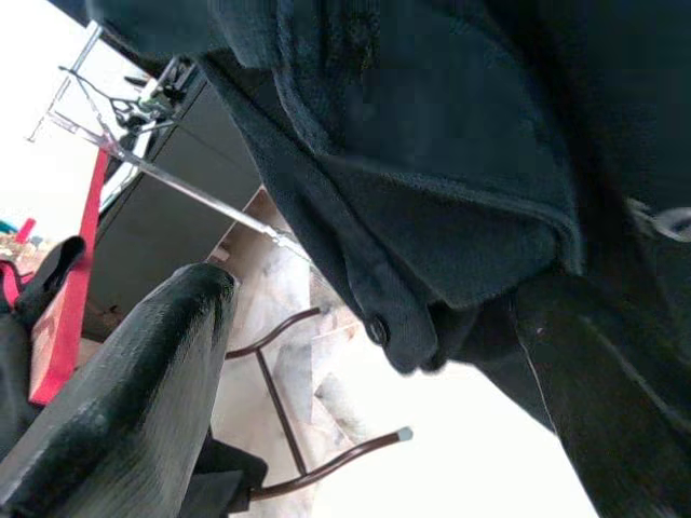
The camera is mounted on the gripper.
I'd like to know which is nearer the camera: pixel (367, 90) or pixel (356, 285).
Pixel (367, 90)
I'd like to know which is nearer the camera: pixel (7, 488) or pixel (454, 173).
Pixel (7, 488)
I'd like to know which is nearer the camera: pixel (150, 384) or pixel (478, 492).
Pixel (150, 384)
